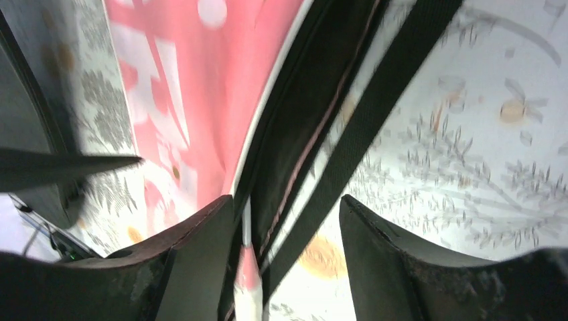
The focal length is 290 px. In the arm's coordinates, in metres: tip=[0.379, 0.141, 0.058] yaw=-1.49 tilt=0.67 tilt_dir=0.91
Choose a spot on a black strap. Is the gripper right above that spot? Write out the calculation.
Black strap: pixel (405, 50)
Going straight down, the gripper lands at: (328, 160)
Error right in the picture ~ 0.039 m
Error up in the picture ~ 0.070 m
Picture right, in the arm's axes = (cos(yaw), sin(yaw)) = (cos(-1.49), sin(-1.49)) = (0.081, -0.997)
Picture up, in the arm's axes = (-sin(yaw), cos(yaw)) = (0.997, 0.081)
Move = error right * picture right + error up * picture up = 0.039 * (0.081, -0.997) + 0.070 * (0.997, 0.081) = (0.073, -0.033) m
New position = tip + move = (0.379, 0.141) + (0.073, -0.033) = (0.452, 0.108) m
Length of the move = sqrt(0.073**2 + (-0.033)**2) = 0.080 m
Lined up (within 0.02 m)? 0.080 >= 0.02, so no
